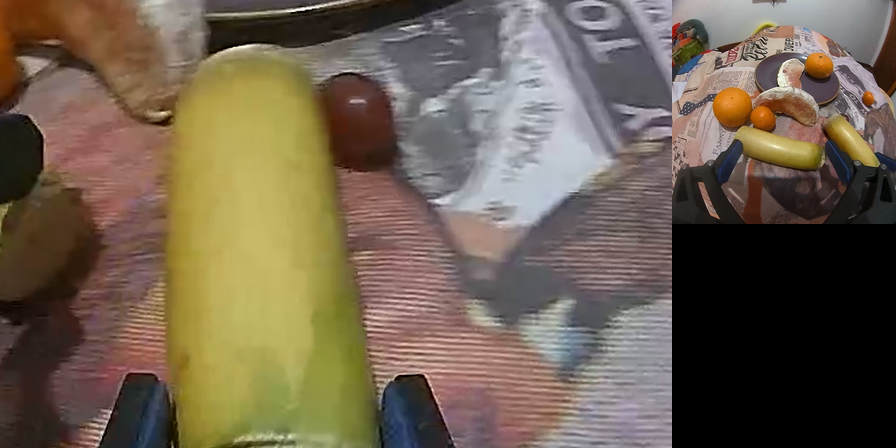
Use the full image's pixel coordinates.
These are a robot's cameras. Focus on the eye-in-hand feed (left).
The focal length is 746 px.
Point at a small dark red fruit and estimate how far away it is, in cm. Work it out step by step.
Location: (360, 120)
Opposite edges: (348, 71), (372, 171)
Size in pixels = √((372 − 348)² + (171 − 71)²) = 103 px
True size ≈ 2.5 cm
Distance from the camera = focal length × true size / size in pixels = 746 × 2.5 / 103 = 18.1 cm
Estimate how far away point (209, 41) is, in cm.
22.4
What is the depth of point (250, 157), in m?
0.147
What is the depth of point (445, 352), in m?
0.146
